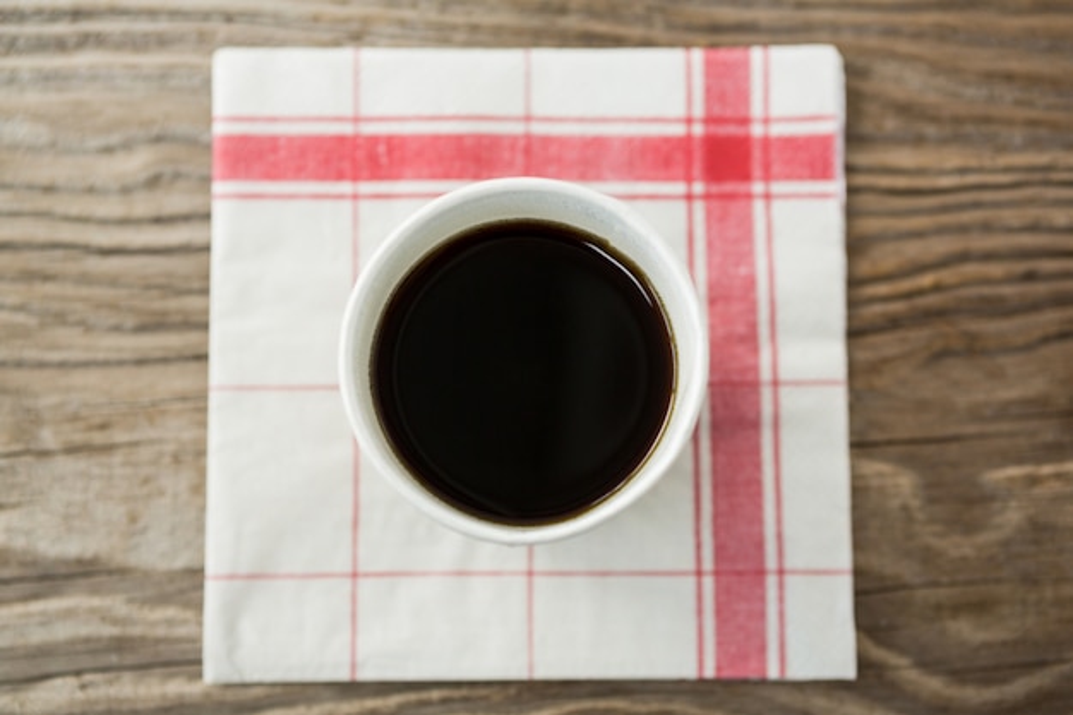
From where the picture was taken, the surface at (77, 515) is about 42 centimetres away.
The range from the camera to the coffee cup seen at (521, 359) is 39 centimetres.
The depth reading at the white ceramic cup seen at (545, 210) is 37 centimetres.
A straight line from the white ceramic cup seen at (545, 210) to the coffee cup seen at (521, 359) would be 4 centimetres long.
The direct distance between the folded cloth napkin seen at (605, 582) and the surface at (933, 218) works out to 13 centimetres.
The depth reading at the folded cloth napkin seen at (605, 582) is 41 centimetres.
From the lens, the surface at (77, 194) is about 42 centimetres away.
